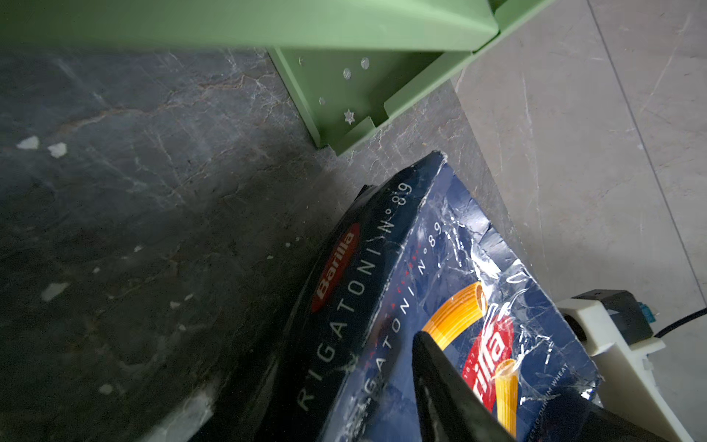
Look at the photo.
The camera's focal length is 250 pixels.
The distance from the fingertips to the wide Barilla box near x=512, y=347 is 11.3cm.
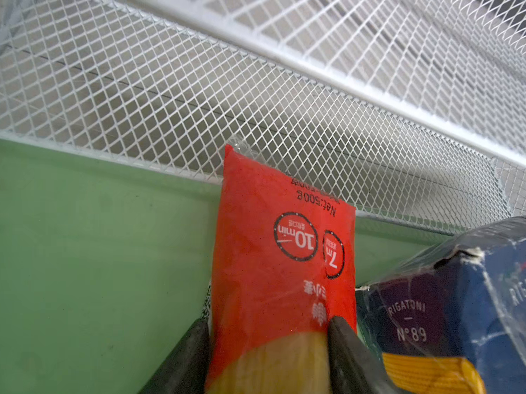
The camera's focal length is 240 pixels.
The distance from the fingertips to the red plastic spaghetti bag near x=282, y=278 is 2.6cm.
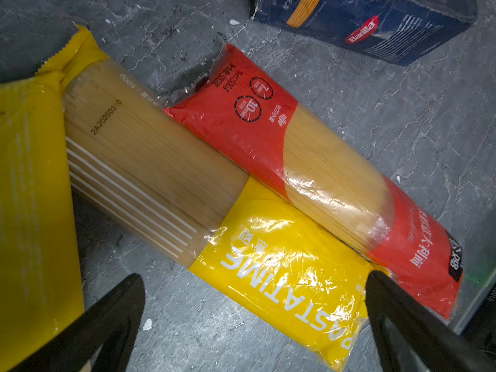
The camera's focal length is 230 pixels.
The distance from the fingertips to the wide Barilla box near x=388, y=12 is 22.8cm.
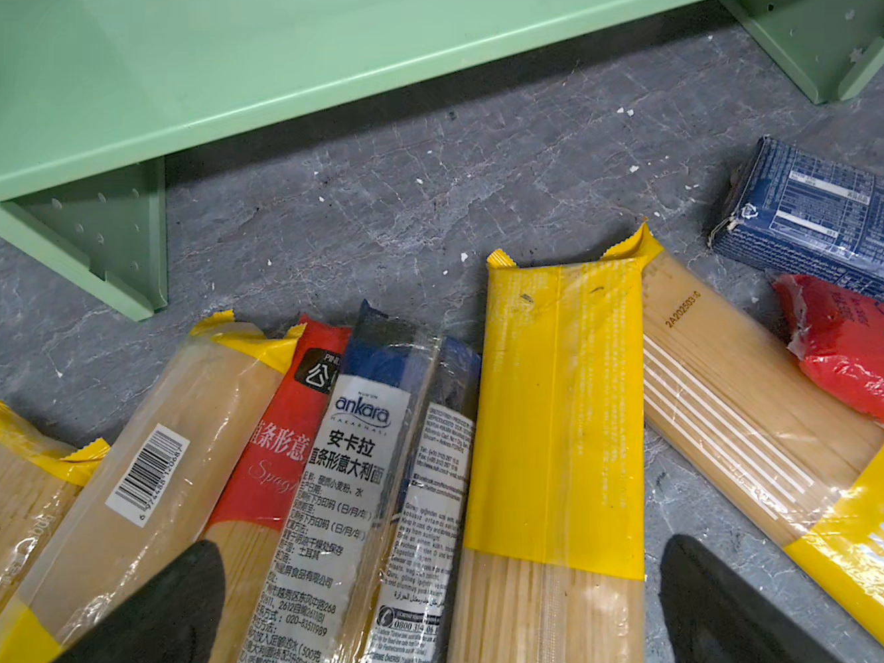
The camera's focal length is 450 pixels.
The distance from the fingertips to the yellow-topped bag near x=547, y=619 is 12.1cm.
